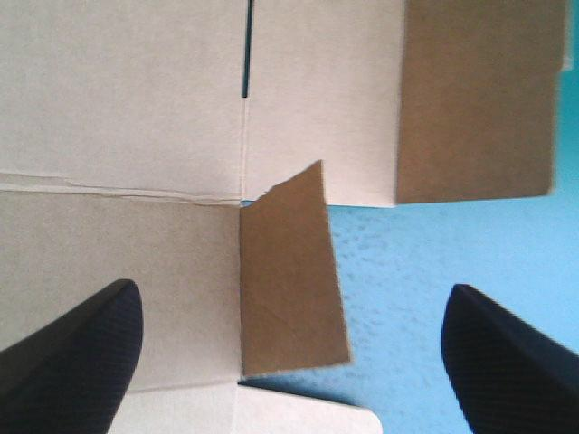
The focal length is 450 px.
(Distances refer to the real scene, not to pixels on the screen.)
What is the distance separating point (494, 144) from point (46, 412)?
9.80 inches

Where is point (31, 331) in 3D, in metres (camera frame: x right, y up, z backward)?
(-0.126, -0.066, -0.220)

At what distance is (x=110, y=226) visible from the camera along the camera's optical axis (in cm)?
23.7

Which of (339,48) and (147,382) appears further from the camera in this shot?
(339,48)

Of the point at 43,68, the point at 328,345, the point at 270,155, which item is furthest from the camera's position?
the point at 270,155

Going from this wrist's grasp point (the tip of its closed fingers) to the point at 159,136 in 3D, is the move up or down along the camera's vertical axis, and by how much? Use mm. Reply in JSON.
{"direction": "up", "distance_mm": 65}

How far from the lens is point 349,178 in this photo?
30.2 centimetres

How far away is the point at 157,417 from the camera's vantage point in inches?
9.59

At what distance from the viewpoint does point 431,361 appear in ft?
1.067

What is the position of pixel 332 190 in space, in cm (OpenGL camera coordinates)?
(2.9, 0.4, -29.6)

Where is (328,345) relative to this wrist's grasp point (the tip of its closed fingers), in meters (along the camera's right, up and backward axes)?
(0.015, -0.028, -0.058)

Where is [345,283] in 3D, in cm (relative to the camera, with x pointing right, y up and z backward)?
(3.8, -5.9, -29.9)

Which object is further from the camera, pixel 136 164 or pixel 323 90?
pixel 323 90

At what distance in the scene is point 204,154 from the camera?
0.853 feet

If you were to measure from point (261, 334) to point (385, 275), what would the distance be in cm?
11.4

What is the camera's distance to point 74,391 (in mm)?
88

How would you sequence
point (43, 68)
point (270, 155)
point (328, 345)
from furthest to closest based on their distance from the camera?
point (270, 155) → point (43, 68) → point (328, 345)

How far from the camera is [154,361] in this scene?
244 mm

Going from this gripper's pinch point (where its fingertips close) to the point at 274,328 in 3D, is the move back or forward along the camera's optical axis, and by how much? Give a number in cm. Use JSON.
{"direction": "forward", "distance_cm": 10.0}

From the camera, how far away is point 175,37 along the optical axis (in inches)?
10.09

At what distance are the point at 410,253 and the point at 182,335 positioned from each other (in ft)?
0.551

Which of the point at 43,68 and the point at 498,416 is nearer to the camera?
the point at 498,416

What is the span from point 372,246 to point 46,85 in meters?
0.218

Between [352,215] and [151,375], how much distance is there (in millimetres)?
157

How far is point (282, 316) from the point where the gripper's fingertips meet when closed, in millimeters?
96

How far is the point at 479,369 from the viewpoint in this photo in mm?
102

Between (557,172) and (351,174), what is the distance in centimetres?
20.9
